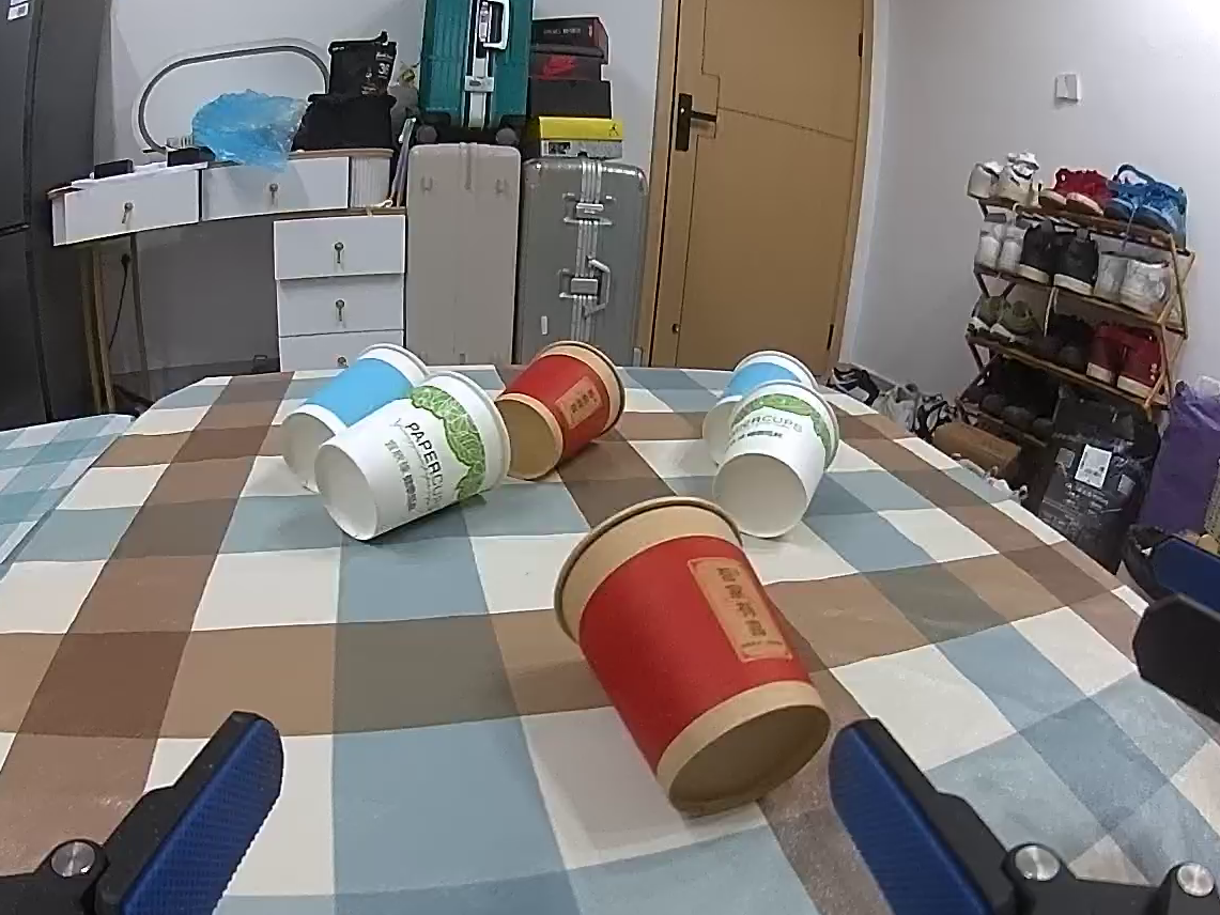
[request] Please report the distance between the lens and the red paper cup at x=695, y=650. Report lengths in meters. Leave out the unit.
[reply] 0.196
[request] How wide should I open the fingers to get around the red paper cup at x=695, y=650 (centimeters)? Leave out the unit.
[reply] 6.4
